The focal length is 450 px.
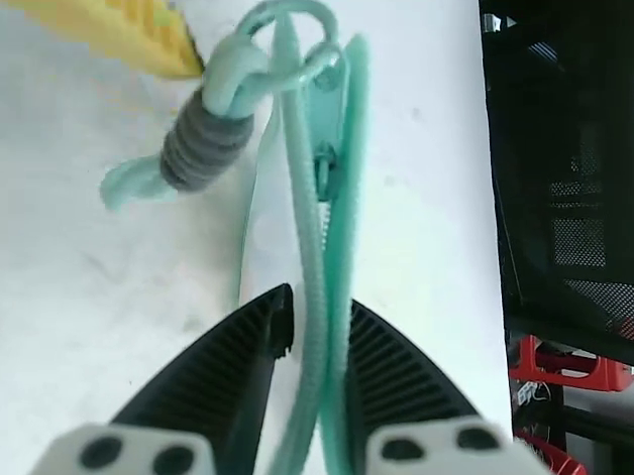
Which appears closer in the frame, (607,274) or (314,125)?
(314,125)

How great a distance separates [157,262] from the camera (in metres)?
0.255

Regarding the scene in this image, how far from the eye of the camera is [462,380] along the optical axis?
0.452 meters

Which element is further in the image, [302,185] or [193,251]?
[193,251]

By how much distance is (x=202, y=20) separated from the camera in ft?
0.896

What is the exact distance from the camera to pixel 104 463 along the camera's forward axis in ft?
0.229

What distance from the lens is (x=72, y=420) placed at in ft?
0.741

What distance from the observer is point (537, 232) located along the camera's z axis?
588 mm

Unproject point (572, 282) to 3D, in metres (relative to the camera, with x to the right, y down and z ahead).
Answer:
(0.315, 0.056, 0.558)

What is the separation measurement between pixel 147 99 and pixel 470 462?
242 mm

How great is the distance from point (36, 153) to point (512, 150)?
558 mm

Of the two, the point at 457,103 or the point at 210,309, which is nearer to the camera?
the point at 210,309

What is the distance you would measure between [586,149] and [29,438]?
56.7 cm

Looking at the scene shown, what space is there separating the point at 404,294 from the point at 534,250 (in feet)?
0.961

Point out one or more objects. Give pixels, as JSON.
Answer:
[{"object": "grey bead", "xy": [202, 147]}]

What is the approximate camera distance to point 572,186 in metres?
0.535

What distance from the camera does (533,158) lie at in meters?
0.578

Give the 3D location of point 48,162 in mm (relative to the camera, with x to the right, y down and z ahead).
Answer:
(-128, -36, 221)
